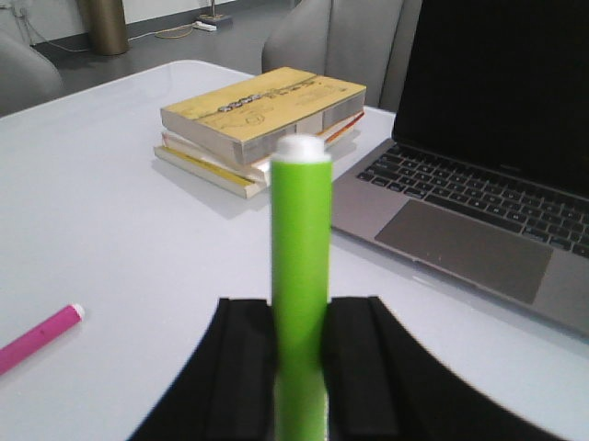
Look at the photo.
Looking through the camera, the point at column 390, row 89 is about 97.3 cm away.
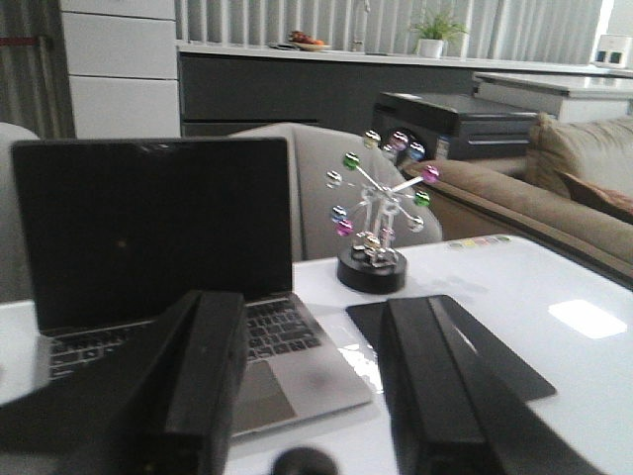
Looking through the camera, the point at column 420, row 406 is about 7.8 cm away.
